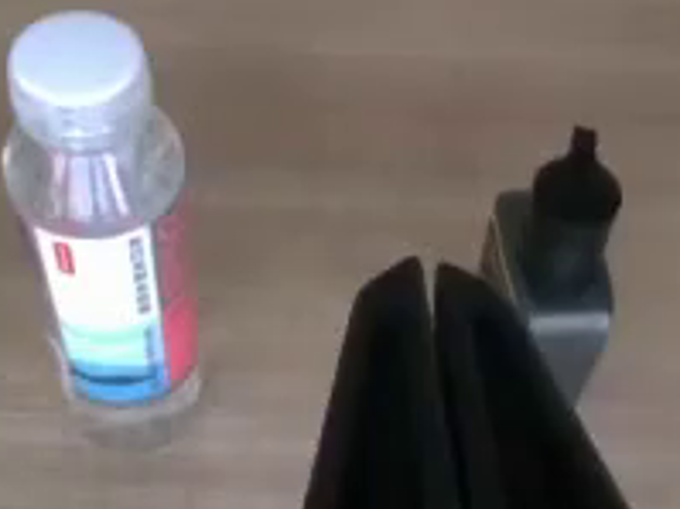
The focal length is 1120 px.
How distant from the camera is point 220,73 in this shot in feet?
1.982

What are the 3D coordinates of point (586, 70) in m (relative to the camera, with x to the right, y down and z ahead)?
(0.136, -0.102, 0.633)

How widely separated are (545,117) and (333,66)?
0.117 metres

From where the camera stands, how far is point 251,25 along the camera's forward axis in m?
0.629

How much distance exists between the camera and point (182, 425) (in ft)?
1.532

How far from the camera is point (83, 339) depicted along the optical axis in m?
0.387

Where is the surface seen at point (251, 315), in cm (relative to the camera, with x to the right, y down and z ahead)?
(-4.1, 2.9, 51.2)

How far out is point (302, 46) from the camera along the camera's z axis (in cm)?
62.3

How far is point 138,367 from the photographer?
0.405 metres

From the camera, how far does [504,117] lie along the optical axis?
0.604 metres

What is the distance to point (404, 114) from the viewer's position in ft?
1.959

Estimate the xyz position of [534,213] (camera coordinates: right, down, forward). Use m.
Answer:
(0.069, -0.014, 0.398)

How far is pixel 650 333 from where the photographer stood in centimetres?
52.9
